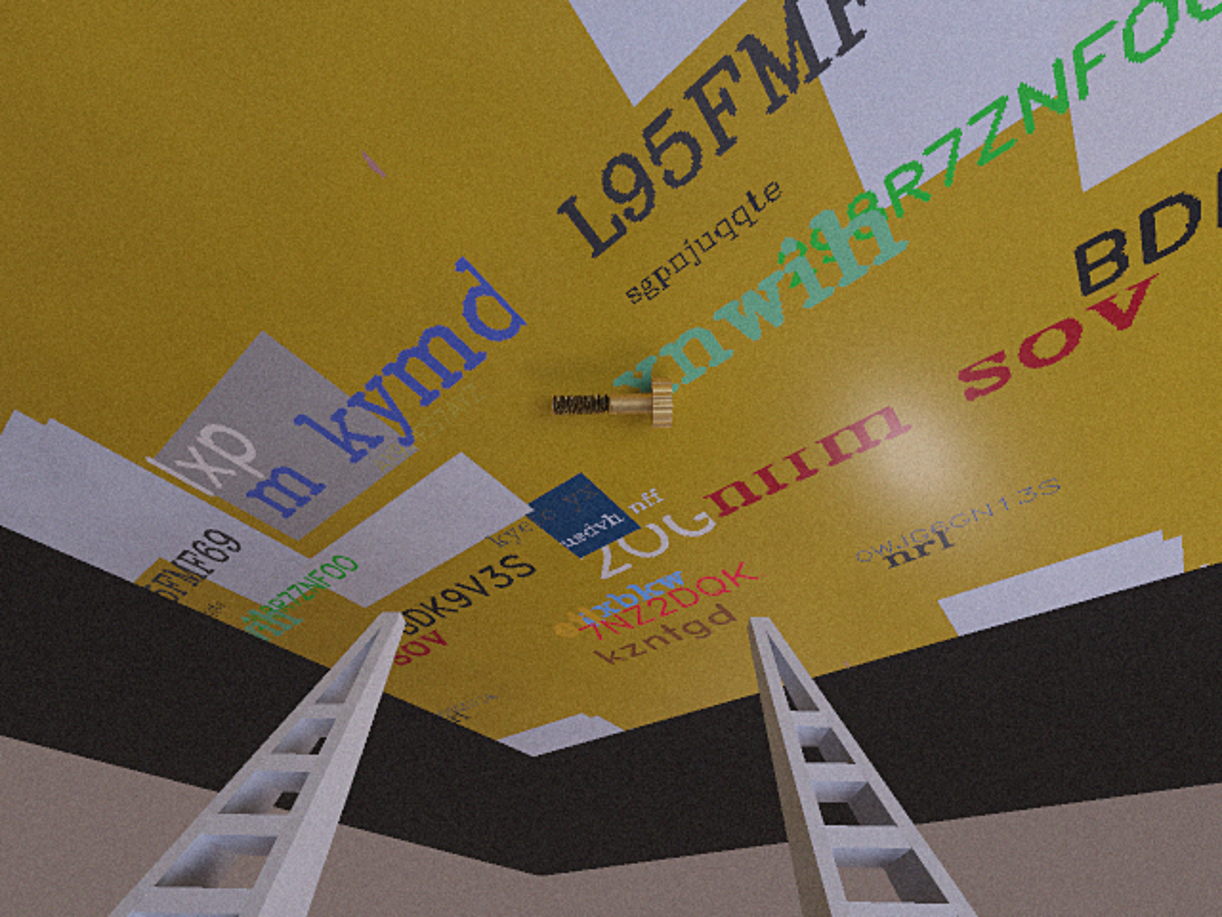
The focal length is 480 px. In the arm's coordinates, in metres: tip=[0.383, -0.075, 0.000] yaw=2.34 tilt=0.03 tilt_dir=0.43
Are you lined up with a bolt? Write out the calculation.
Bolt: pixel (623, 404)
Spot straight below the gripper: (594, 412)
Offset right in the image ≈ 0.012 m
Offset up in the image ≈ 0.004 m
Image right, in the arm's axes = (cos(yaw), sin(yaw)) = (cos(2.34), sin(2.34)) = (-0.696, 0.718)
Image up, in the arm's axes = (-sin(yaw), cos(yaw)) = (-0.718, -0.696)
Move = offset right · image right + offset up · image up = 0.012 · (-0.696, 0.718) + 0.004 · (-0.718, -0.696) = (-0.011, 0.006) m
Goal = tip + move = (0.383, -0.075) + (-0.011, 0.006) = (0.372, -0.069) m
Length of the move = √((-0.011)² + 0.006²) = 0.013 m
Lined up (within 0.02 m)? 0.013 < 0.02, so yes
